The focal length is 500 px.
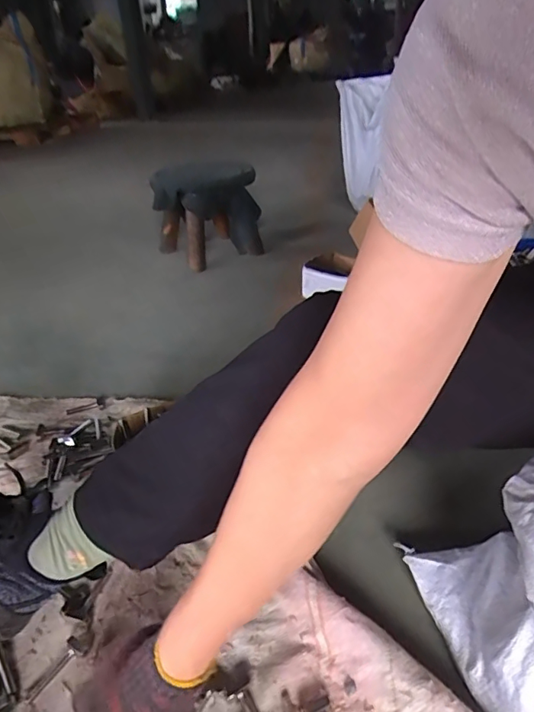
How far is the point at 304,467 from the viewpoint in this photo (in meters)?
0.309

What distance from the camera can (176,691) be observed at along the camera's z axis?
1.128 feet

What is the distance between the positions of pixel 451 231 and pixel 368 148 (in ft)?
5.027

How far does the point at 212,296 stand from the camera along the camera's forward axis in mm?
1143

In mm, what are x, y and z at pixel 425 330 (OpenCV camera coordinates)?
(79, -13, 247)

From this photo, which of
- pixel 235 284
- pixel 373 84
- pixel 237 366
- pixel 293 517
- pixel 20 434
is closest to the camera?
pixel 293 517

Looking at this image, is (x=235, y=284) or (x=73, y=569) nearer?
(x=73, y=569)

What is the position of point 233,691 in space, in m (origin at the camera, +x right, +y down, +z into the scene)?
(-0.029, 0.292, 0.431)

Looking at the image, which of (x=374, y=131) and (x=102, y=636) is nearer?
(x=102, y=636)

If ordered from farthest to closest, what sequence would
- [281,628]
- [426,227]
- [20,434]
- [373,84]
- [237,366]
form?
[373,84], [20,434], [281,628], [237,366], [426,227]

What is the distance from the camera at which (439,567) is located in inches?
19.56

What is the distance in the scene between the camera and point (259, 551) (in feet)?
1.085

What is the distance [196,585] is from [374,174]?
1.524 metres

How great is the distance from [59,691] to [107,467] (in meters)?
0.201

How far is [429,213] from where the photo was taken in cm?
22.2

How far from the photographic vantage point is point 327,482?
1.023 ft

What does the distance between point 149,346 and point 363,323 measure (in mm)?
739

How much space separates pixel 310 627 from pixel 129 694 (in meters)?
0.184

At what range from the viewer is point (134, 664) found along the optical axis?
0.371 metres

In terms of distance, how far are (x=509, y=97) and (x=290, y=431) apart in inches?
7.98

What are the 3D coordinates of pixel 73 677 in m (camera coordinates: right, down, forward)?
(-0.178, 0.296, 0.456)

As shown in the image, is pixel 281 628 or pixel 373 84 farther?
pixel 373 84

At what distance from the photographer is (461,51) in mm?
190
